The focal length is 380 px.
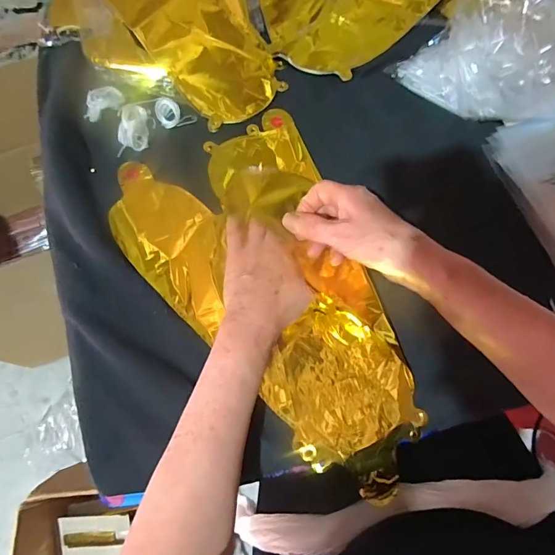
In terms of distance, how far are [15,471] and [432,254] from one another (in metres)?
1.19

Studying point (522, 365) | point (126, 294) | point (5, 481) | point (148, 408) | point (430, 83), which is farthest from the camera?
point (5, 481)

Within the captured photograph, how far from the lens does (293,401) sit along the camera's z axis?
0.38 m

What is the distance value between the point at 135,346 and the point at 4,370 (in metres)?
0.93

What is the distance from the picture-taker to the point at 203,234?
1.477 feet

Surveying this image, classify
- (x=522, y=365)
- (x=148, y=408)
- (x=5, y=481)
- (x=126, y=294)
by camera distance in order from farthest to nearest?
(x=5, y=481) > (x=126, y=294) > (x=148, y=408) > (x=522, y=365)

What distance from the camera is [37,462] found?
1.02 meters

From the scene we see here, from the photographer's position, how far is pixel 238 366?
1.099 feet

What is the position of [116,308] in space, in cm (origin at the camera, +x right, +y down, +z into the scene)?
(-17.4, 3.3, 41.5)

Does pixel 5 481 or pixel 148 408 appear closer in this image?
pixel 148 408

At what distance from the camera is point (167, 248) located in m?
0.44

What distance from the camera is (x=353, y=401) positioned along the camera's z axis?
0.38m

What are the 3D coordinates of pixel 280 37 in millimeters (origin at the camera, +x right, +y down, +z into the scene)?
(4, -329, 527)

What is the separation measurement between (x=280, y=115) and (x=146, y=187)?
0.644 feet

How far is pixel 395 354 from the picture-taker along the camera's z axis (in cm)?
37.9

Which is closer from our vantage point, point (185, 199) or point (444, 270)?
point (444, 270)

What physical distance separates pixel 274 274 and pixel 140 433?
20.1 centimetres

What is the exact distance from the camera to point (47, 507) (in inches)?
29.49

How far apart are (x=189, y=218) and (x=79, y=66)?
265 mm

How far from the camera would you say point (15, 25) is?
2.582 ft

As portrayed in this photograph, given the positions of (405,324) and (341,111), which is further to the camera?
(341,111)

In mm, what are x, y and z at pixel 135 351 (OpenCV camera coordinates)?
(-147, 76, 397)
